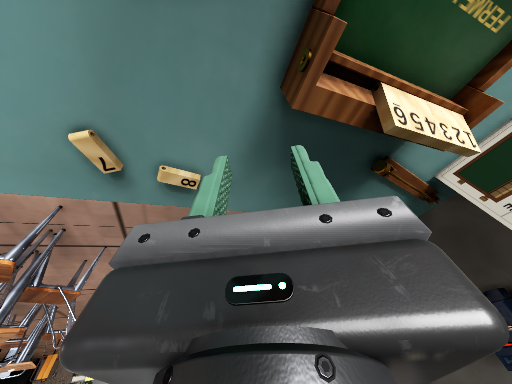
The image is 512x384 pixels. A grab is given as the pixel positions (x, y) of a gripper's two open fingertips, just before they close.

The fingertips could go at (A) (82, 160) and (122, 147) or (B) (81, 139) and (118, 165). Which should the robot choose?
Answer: A

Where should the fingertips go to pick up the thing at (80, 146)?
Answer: [[77, 150], [116, 147]]

